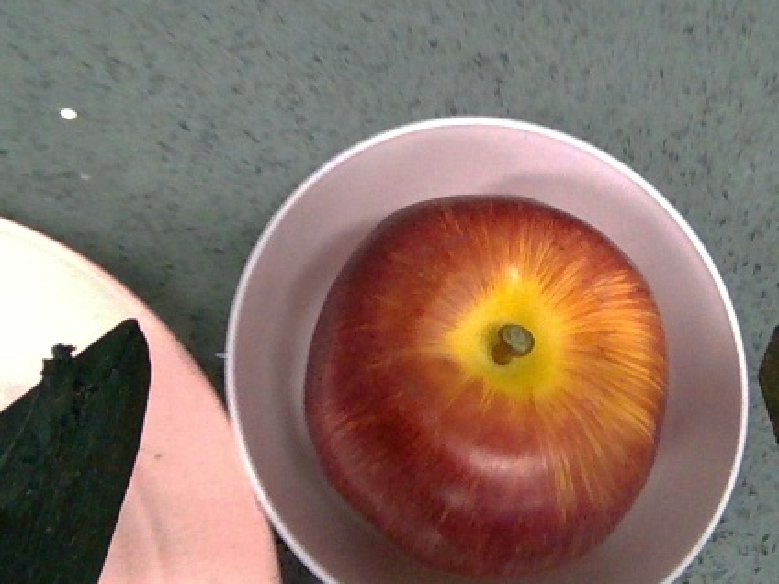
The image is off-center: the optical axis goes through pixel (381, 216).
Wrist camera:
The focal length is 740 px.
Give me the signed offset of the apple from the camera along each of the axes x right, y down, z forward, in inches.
(0.8, 1.2, 5.4)
